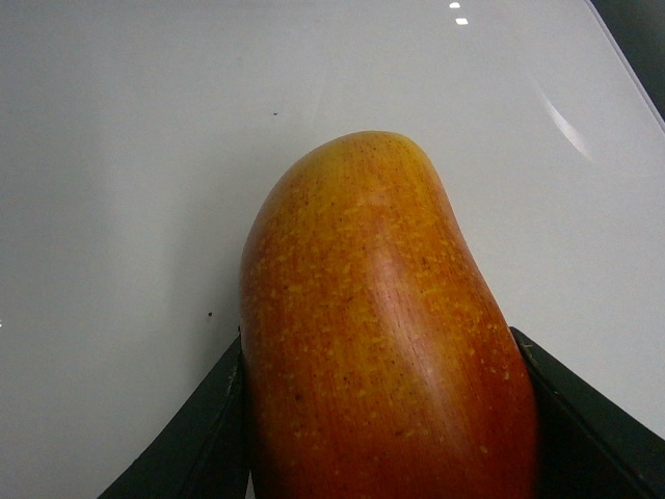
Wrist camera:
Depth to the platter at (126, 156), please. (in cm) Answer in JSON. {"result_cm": 13.0}
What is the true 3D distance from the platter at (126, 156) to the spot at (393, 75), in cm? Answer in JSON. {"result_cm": 10.5}
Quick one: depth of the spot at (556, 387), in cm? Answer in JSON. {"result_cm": 7.6}
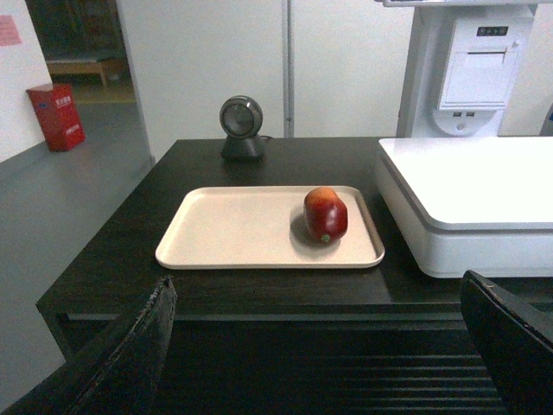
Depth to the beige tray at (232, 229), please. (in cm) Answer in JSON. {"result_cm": 52.2}
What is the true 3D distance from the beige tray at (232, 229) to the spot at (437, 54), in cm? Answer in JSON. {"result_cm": 46.4}
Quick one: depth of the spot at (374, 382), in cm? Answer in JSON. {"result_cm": 42.3}
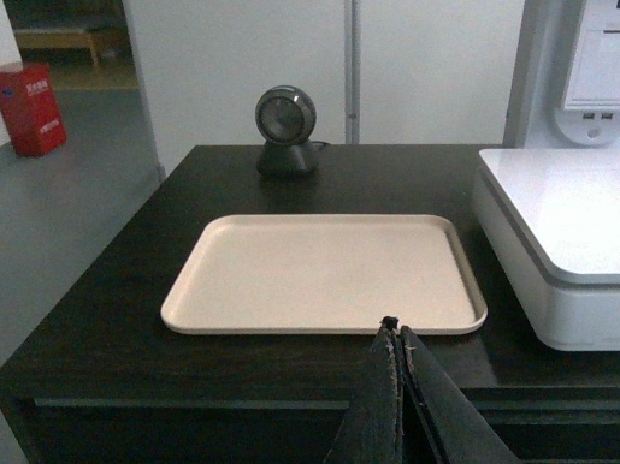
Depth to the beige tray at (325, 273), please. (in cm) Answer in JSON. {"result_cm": 51.9}
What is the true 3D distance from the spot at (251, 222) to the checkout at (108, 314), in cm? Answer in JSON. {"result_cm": 21.1}
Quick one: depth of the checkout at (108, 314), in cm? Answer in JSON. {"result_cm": 47.5}
